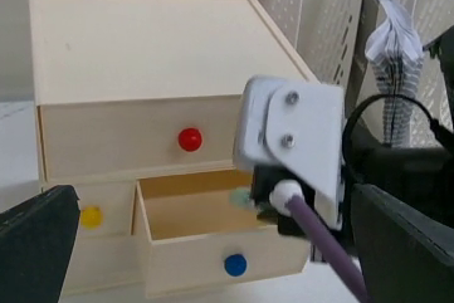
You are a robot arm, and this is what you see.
Would the right arm have the shorter reach to the cream drawer box at (141, 77), if arms stood at the photo's left and right edges? -> no
If this photo were flipped top-to-bottom, on which side would the cream drawer box at (141, 77) appear, left or right? -> left
